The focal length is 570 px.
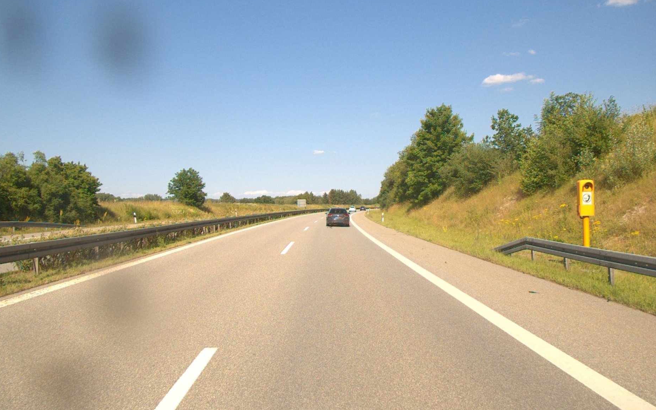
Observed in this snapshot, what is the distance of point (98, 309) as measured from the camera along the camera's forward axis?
334 inches

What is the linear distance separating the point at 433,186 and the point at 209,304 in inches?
2179

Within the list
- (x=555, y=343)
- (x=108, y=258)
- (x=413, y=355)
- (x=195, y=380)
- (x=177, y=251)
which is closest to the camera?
(x=195, y=380)

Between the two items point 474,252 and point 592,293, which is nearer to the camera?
point 592,293

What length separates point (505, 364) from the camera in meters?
5.72

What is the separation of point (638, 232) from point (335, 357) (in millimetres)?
15542

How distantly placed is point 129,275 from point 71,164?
49102 millimetres

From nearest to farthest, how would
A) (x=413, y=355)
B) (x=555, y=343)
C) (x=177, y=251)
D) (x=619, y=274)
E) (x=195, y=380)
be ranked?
(x=195, y=380) < (x=413, y=355) < (x=555, y=343) < (x=619, y=274) < (x=177, y=251)

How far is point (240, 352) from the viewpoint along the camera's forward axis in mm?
5918

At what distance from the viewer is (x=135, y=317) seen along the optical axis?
779cm

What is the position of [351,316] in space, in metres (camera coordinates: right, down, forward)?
(0.33, 1.48, 8.00)

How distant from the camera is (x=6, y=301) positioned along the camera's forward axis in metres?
9.08

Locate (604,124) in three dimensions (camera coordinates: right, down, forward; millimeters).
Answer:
(13411, -3742, 27663)

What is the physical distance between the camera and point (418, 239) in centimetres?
2632

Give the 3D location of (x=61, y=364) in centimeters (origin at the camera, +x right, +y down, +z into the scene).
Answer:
(-256, 147, 551)

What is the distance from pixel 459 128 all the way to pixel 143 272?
54849mm

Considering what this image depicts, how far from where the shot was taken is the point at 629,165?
23275mm

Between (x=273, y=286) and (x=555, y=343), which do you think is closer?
(x=555, y=343)

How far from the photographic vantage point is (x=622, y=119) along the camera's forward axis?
27755mm

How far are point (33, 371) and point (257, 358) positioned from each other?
6.78 ft

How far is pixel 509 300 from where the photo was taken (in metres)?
9.53

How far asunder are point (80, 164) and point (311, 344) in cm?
5633

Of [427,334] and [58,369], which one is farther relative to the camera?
[427,334]
